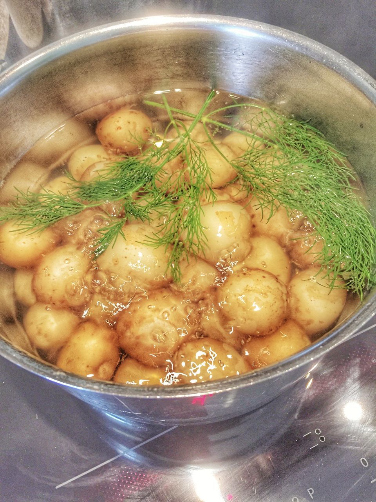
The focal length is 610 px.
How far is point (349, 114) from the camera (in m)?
0.363
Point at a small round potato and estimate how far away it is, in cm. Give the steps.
Location: (155, 326)
Opposite edges: (123, 349), (189, 302)
Size in the image = sqrt((189 - 123)**2 + (349 - 302)**2) = 81 px
Real size ~ 4.3 cm
Distance = focal length * real size / size in the image = 610 * 4.3 / 81 = 32.4 cm
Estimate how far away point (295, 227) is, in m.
0.355
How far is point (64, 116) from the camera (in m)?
0.411
